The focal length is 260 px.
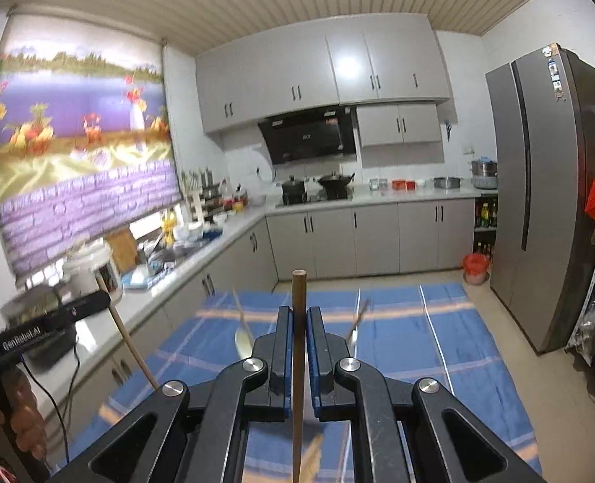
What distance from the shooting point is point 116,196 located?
52.04 inches

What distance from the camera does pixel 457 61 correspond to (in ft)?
6.312

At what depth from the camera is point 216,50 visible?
6.796 ft

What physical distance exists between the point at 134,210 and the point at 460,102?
10.606ft

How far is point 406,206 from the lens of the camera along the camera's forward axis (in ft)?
6.911

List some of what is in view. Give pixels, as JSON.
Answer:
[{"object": "darker chopstick", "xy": [298, 376]}]

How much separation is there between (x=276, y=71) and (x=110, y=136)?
160.7cm

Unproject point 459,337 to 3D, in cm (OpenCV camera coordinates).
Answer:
(36.6, 21.3, 46.7)

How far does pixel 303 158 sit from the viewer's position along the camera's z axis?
8.443 feet

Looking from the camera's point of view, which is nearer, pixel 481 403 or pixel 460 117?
pixel 481 403

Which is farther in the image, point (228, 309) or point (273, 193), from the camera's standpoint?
point (273, 193)

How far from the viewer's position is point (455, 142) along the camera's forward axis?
2.269 metres

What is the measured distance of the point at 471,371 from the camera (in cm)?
36.7

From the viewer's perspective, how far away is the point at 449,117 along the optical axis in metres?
2.194

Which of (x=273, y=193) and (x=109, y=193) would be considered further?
(x=273, y=193)

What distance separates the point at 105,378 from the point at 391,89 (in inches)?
108.25

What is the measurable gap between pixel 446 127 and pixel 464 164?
44.3 centimetres

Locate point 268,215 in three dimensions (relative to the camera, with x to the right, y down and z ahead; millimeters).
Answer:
(-265, -238, 2380)
